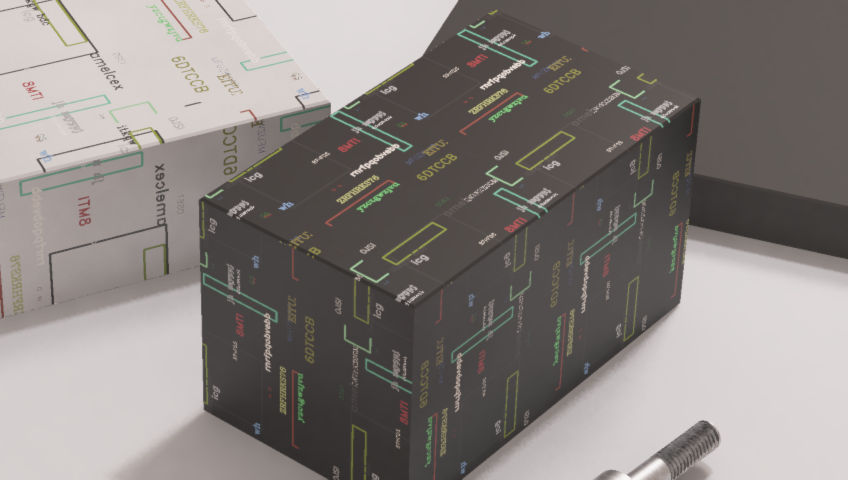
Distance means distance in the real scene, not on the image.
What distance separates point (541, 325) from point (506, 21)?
0.113 m

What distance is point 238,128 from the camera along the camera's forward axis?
0.908 meters

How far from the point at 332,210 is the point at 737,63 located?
9.29 inches

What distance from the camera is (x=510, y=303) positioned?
829 millimetres

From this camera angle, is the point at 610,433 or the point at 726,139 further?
the point at 726,139

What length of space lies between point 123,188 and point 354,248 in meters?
0.122

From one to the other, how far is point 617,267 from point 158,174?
151 millimetres

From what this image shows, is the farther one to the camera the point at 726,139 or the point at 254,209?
the point at 726,139

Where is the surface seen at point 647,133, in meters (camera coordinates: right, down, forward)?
(0.068, -0.032, 0.859)

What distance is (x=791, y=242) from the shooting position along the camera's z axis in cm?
94.9

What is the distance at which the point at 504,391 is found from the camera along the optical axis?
848 mm

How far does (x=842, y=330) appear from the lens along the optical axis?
0.915 meters

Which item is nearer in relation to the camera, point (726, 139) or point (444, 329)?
point (444, 329)

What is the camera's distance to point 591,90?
877 mm

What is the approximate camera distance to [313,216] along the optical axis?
81.9 centimetres

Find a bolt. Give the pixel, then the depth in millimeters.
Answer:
(673, 455), 840 millimeters

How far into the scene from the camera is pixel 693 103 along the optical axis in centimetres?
87.4

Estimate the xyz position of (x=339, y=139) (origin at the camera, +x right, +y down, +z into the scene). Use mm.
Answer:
(-26, -30, 851)
